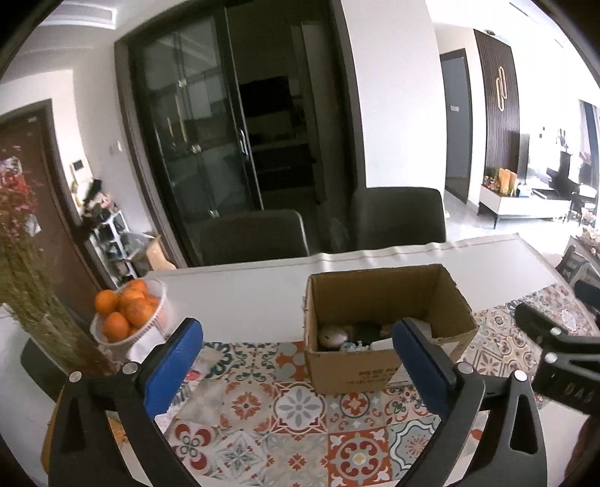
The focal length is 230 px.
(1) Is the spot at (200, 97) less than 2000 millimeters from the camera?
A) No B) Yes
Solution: B
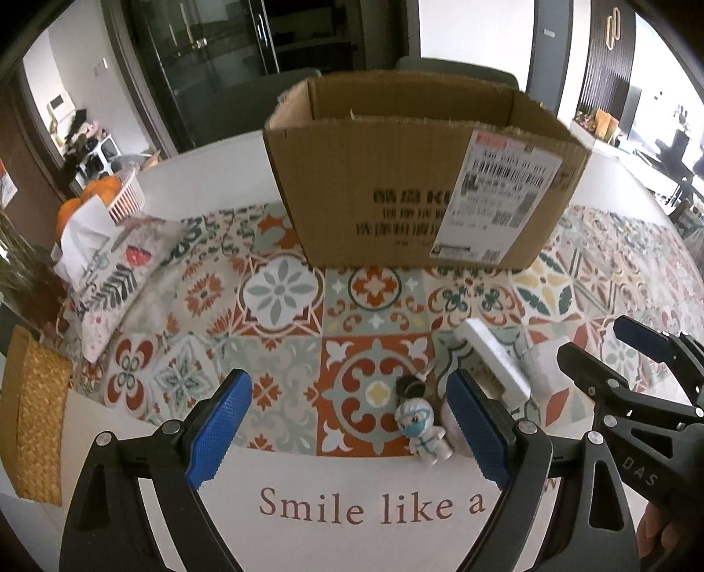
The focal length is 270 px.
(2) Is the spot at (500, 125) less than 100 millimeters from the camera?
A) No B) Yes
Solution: A
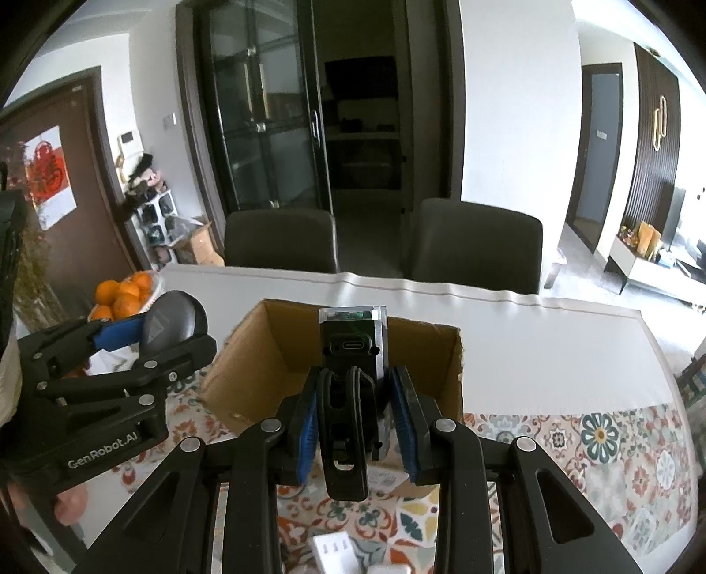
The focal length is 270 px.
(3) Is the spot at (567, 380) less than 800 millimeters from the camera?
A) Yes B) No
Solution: A
